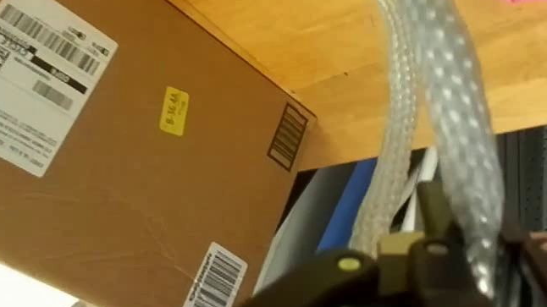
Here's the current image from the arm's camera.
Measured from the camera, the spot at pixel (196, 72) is 0.678 m away.
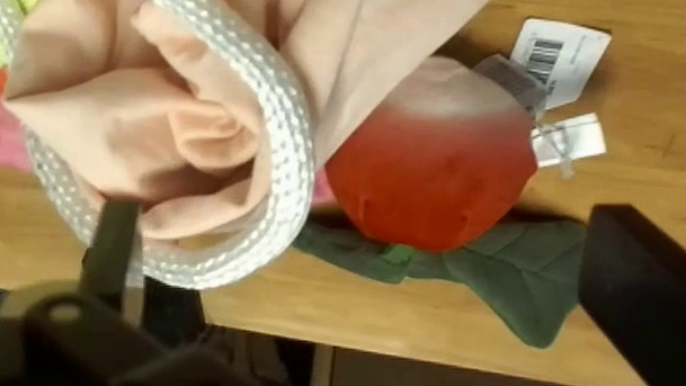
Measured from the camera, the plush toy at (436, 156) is 0.318 m away.
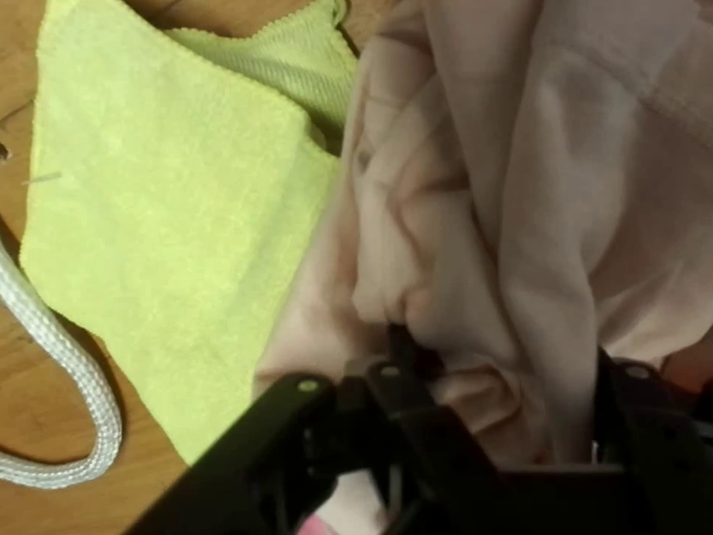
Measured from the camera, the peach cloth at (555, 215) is 0.126 m away.
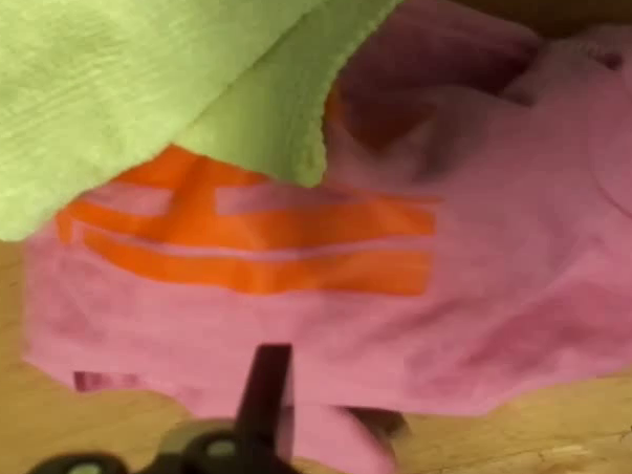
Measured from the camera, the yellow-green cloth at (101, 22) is 0.167 m away.
